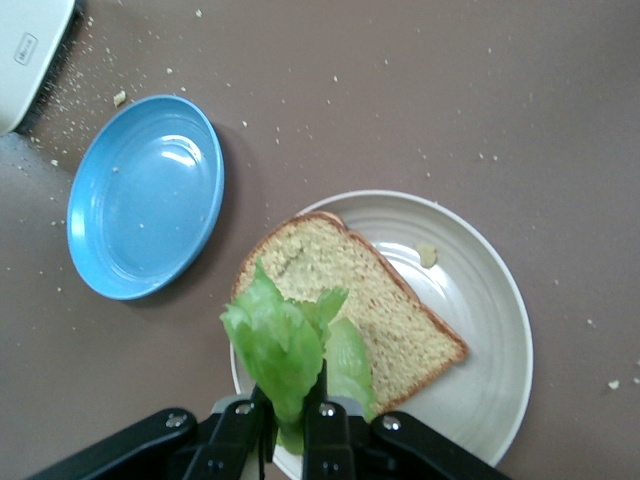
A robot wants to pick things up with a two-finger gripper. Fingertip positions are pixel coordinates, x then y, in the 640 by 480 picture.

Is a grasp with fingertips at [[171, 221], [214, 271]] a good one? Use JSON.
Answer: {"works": true}

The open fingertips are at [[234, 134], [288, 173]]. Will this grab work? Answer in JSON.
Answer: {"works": false, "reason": "finger_hits_object"}

